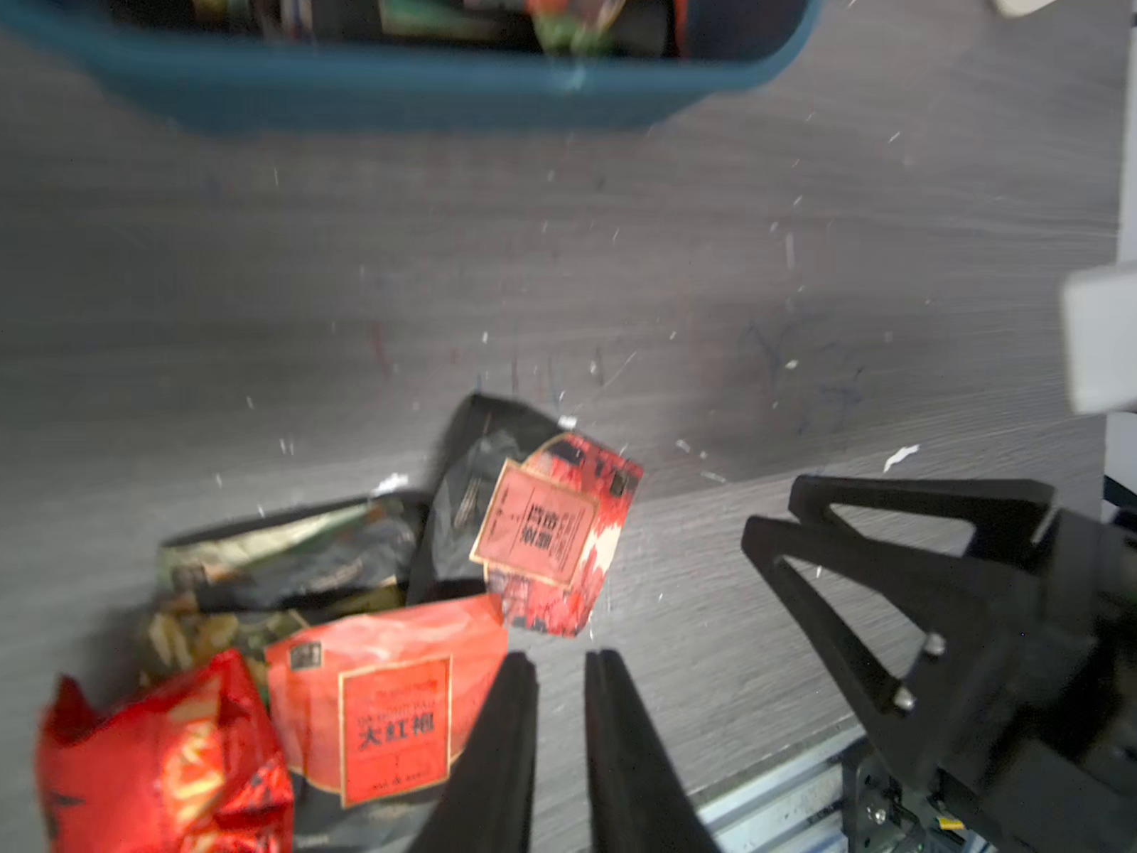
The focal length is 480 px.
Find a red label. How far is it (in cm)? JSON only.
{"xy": [396, 703], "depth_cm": 16.8}
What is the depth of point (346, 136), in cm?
16.7
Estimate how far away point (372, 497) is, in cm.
17.9
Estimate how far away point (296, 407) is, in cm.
16.7
